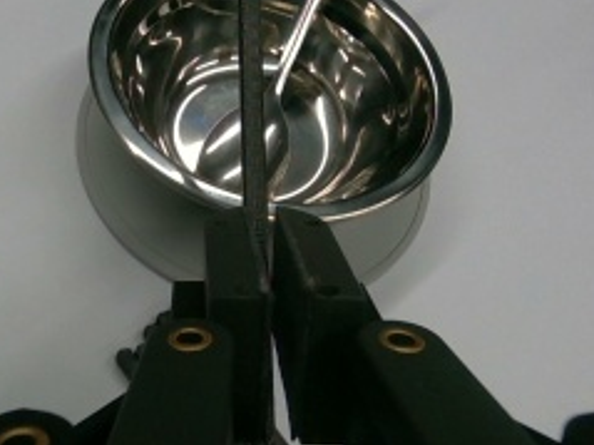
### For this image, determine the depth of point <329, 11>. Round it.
10 inches

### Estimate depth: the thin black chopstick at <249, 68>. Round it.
4 inches

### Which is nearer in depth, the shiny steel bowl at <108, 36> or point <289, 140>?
the shiny steel bowl at <108, 36>

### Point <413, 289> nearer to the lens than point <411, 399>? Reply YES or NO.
NO

